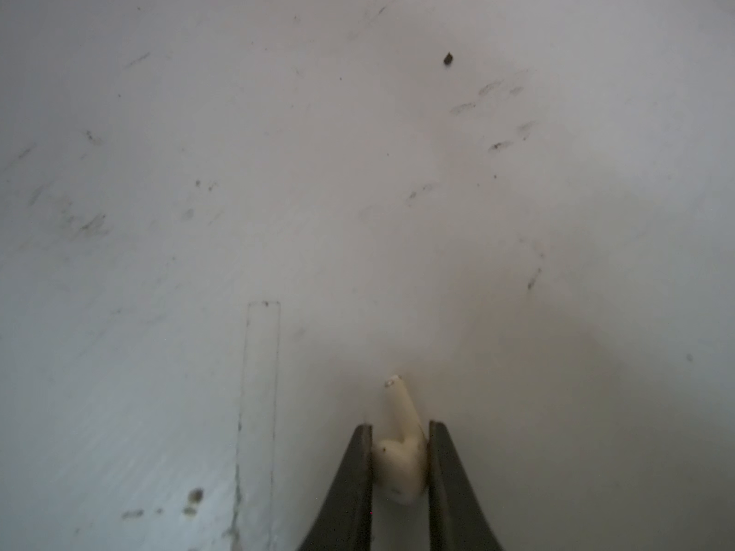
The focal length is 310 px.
For this image, determine the depth of point (189, 241). Roughly is fine.
approx. 13 cm

i need the depth for point (475, 199)
Roughly is fine.
approx. 12 cm

Checking: how far is point (231, 350) from my camera right now? Roughly is fine.
approx. 12 cm

From this vantage point, how far off is point (606, 23)? Roughly is fine.
approx. 14 cm

closer one? point (423, 530) / point (264, 319)
point (423, 530)

